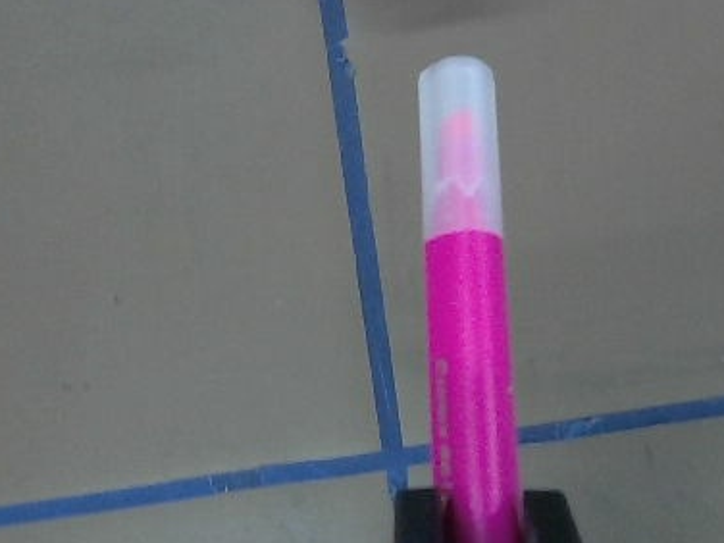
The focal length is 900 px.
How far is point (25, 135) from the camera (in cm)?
37.1
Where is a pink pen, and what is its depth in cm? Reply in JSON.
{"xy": [463, 224], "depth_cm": 16.7}
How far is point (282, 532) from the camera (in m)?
0.422
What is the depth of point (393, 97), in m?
0.379
